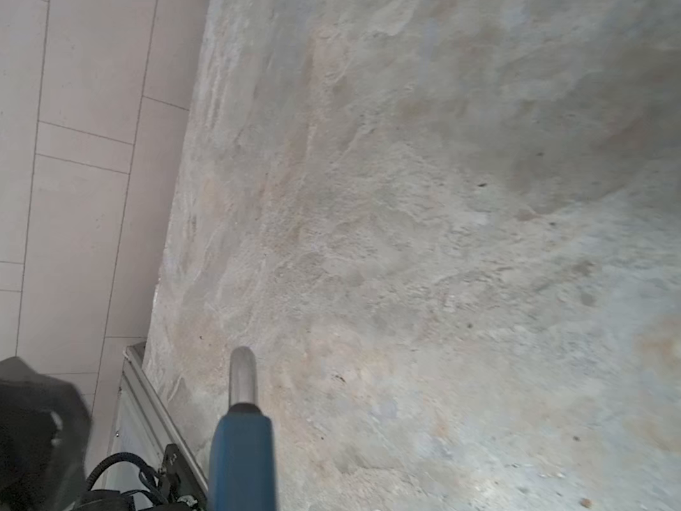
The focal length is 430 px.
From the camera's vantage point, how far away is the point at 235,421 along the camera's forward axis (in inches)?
3.52

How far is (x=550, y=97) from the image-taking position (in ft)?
0.79

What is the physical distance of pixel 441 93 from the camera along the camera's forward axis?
0.926ft

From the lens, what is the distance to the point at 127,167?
0.56m

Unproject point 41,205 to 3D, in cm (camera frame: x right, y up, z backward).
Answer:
(-38.9, 6.3, -49.2)

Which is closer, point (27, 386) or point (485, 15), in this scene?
point (27, 386)

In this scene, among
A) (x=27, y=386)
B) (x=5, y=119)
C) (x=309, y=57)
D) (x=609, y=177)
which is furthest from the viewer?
(x=5, y=119)

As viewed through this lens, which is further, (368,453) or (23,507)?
(368,453)

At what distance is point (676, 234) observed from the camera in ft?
0.67

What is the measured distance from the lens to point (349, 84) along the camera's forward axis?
0.34 m

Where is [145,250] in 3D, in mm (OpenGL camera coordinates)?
(-295, 7, -601)

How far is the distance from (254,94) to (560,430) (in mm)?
354

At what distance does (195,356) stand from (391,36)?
1.126 feet

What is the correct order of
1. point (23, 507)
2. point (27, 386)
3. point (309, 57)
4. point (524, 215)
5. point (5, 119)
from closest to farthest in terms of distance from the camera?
point (27, 386)
point (23, 507)
point (524, 215)
point (309, 57)
point (5, 119)

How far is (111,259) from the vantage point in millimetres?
570

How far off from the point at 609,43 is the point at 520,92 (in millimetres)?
35

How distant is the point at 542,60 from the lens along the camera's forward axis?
0.809 ft

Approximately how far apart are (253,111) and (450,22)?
204 mm

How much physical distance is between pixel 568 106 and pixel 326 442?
0.23 metres

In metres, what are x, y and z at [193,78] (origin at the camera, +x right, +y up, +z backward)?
(-0.208, 0.229, -0.585)

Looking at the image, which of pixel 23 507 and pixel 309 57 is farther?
pixel 309 57

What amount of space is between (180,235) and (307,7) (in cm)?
27.9

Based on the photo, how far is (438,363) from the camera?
0.26m
